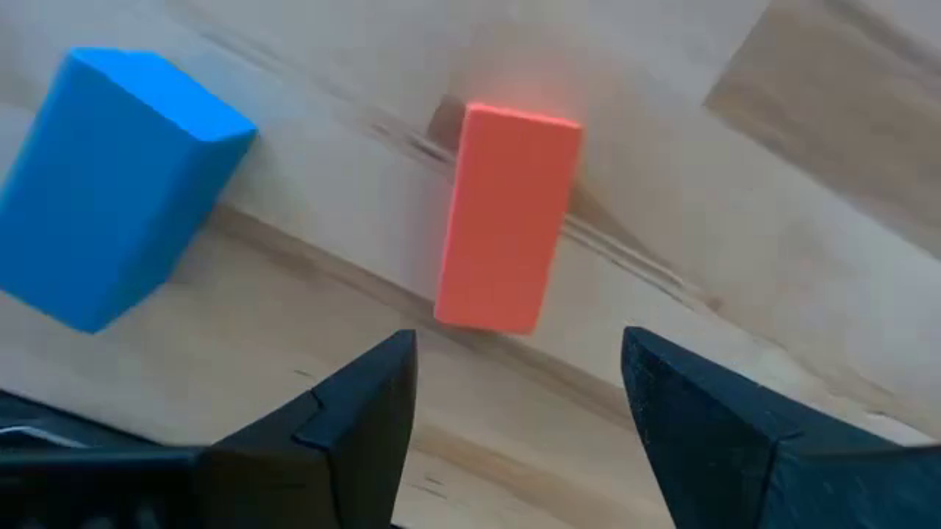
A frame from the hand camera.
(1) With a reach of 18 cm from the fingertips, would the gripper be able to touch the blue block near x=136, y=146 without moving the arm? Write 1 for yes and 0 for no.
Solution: 1
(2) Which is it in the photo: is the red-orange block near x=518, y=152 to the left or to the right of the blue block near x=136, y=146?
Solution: right
